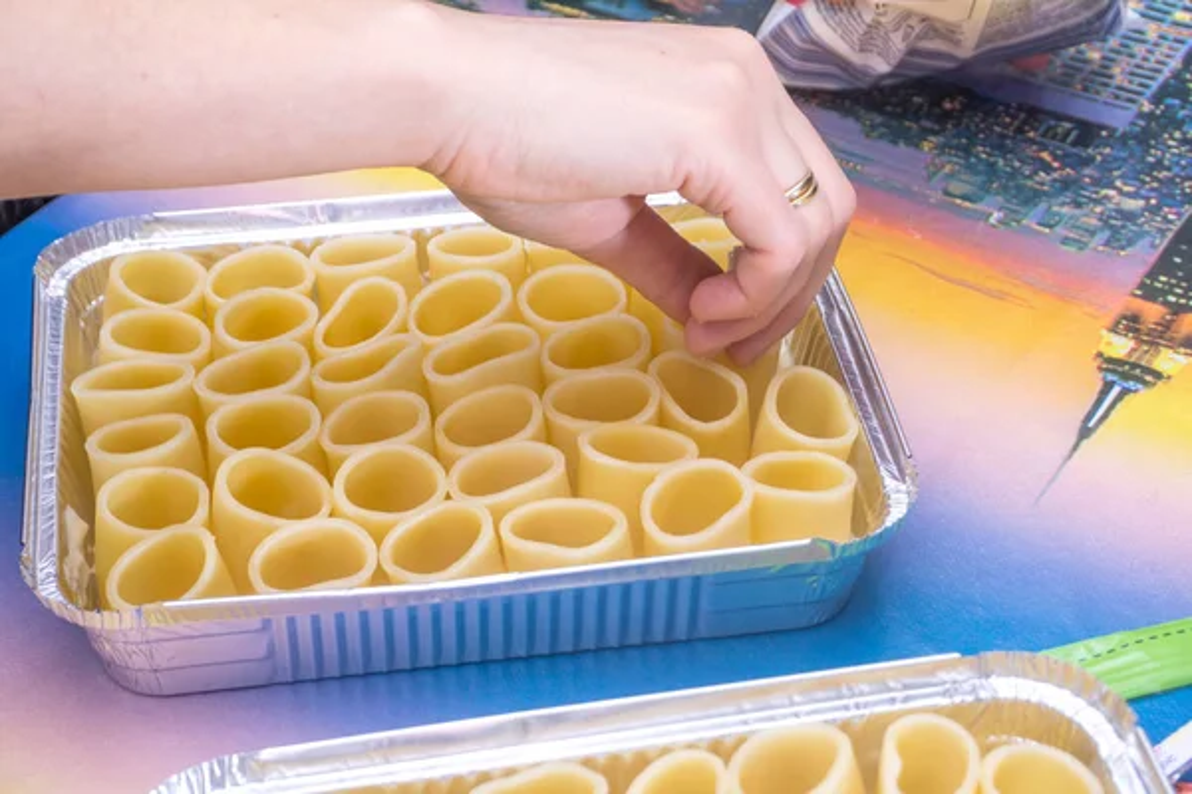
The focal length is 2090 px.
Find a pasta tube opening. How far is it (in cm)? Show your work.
Position in the image: (314, 558)
Edge pixels: (249, 566), (376, 548)
Span in the image = sqrt((376 - 249)**2 + (566 - 548)**2) = 128 px
True span ~ 3.1 cm
Depth = focal length * true span / span in the image = 2090 * 3.1 / 128 = 50.6 cm
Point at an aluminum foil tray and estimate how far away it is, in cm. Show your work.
Position in the image: (451, 606)
Edge pixels: (30, 463), (881, 542)
Span in the image = sqrt((881 - 30)**2 + (542 - 463)**2) = 855 px
True span ~ 20.6 cm
Depth = focal length * true span / span in the image = 2090 * 20.6 / 855 = 50.4 cm
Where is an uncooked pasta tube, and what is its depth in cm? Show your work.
Position in the image: (261, 503)
Edge pixels: (219, 548), (304, 461)
Span in the image = sqrt((304 - 219)**2 + (548 - 461)**2) = 122 px
True span ~ 3.1 cm
Depth = focal length * true span / span in the image = 2090 * 3.1 / 122 = 53.1 cm
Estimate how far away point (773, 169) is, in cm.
49.7
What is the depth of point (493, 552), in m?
0.506
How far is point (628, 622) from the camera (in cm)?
50.9
